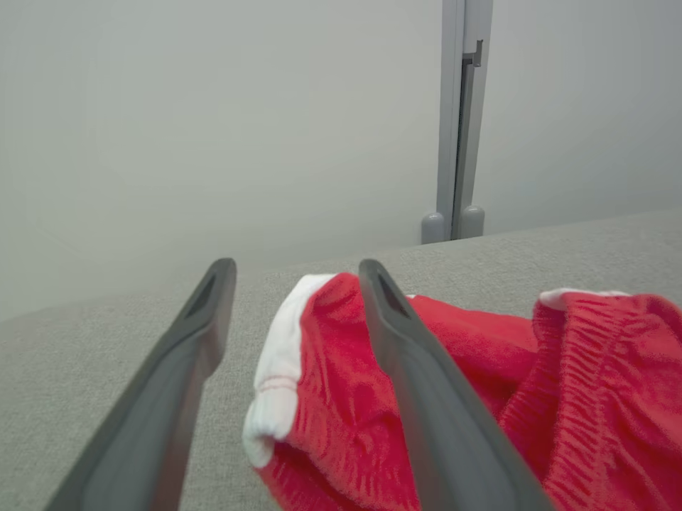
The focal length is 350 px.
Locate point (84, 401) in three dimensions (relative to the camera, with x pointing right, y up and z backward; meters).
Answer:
(-0.182, -0.105, -0.230)

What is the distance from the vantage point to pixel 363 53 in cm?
48.6

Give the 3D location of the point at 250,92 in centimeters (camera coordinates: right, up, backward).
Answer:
(-13.3, 24.0, -49.3)

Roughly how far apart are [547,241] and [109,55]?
582 mm

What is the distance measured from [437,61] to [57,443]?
59.5 cm

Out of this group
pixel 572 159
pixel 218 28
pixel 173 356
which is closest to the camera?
pixel 173 356

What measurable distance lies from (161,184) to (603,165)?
751mm

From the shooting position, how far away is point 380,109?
0.532 meters

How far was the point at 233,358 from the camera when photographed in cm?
24.8

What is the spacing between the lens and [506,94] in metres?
0.542

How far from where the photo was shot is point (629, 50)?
52.0 cm

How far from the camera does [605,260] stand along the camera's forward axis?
0.290 metres

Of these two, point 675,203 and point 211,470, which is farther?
point 675,203

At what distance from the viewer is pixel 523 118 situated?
565 mm

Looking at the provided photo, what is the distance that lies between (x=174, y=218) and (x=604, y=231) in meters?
0.591

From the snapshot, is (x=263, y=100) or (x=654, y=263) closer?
(x=654, y=263)

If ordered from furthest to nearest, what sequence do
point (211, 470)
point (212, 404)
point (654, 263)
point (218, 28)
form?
1. point (218, 28)
2. point (654, 263)
3. point (212, 404)
4. point (211, 470)

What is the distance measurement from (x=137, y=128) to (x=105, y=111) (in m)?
0.050

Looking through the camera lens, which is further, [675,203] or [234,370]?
[675,203]

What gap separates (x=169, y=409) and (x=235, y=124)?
1.719 feet

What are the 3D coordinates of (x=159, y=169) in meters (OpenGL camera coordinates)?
(-0.295, 0.140, -0.537)

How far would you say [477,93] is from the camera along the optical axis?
0.538 meters

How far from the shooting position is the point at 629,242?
1.008ft
